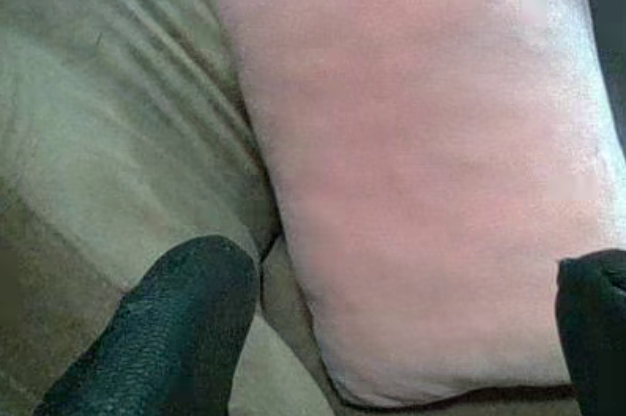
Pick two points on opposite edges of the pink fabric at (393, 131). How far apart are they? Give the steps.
True span ~ 22.7 cm
Endpoints: (265, 158), (603, 87)
Span in the image = sqrt((603 - 265)**2 + (158 - 87)**2) = 345 px
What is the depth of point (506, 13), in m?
0.369
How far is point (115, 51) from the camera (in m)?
0.512
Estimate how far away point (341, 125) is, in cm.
41.4
